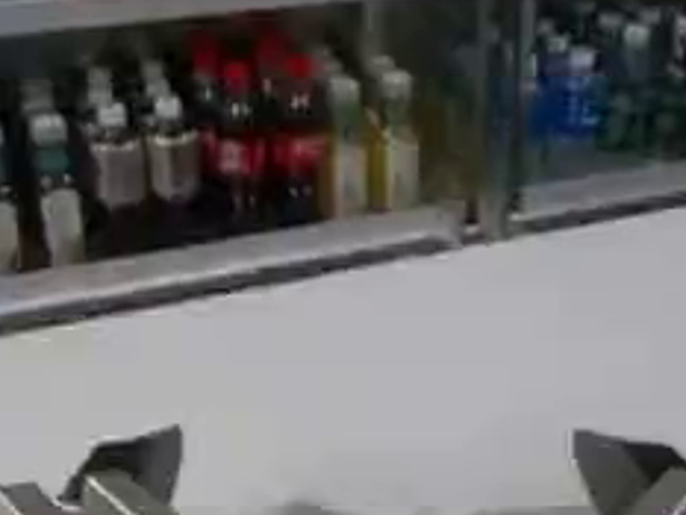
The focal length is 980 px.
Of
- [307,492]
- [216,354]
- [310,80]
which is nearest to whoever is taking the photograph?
[307,492]

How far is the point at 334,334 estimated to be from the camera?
14.95 inches

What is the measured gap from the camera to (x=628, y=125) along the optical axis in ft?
4.494

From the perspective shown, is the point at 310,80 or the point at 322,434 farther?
the point at 310,80

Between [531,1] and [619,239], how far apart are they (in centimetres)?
72.2

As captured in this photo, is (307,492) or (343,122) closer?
(307,492)

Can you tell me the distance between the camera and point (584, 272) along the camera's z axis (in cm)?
41.7

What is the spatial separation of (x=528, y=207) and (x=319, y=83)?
0.320 meters

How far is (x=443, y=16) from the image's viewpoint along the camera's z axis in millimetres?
1186

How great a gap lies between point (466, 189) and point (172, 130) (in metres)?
0.375

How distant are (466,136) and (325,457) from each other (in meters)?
0.932

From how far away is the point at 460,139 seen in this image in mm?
1227

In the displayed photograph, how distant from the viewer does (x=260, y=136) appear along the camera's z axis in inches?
47.02

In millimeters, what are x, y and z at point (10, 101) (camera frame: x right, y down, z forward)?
(-417, -196, 1200)

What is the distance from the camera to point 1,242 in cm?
113.6

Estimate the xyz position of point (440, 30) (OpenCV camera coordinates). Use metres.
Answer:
(0.120, -0.284, 1.206)

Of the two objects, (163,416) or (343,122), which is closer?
(163,416)

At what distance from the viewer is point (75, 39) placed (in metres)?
1.294

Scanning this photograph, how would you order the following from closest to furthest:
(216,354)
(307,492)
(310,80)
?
1. (307,492)
2. (216,354)
3. (310,80)

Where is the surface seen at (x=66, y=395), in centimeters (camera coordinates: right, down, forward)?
(-9.9, 4.9, 34.6)

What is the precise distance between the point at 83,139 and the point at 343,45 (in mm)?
405

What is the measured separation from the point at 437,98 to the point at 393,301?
0.879 meters

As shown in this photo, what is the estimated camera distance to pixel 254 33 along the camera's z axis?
50.45 inches
